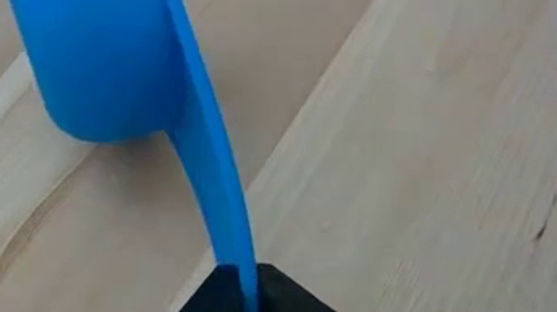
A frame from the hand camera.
Pixel [209, 8] and pixel [394, 286] differ in depth, and the closer of them is pixel [394, 286].
Seen from the camera, pixel [141, 181] lies at a depth of 179 mm.
From where the picture was taken, pixel [169, 191] is about 178 mm away.
The estimated distance from pixel [394, 286] to pixel [169, 191] is 80 mm.
The z-distance from the camera to pixel [549, 295] is 172 mm.
